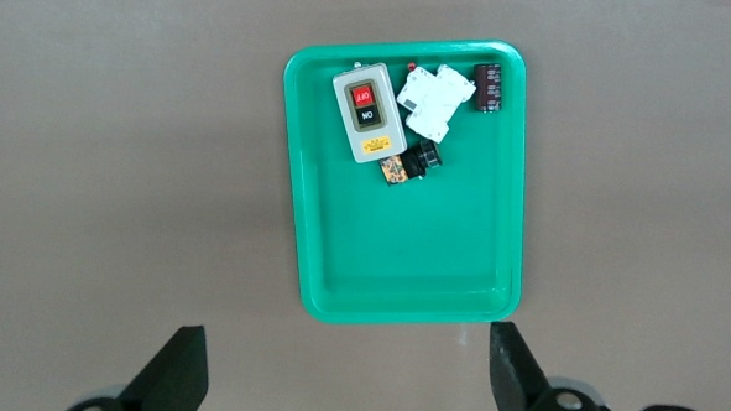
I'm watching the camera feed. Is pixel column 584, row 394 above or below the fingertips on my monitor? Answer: Below
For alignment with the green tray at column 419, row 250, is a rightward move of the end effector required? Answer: Yes
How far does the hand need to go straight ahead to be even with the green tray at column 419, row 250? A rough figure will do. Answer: Roughly 0.42m
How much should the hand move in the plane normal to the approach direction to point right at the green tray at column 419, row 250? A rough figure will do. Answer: Right: 0.06m; down: 0.10m
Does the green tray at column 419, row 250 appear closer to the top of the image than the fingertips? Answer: Yes
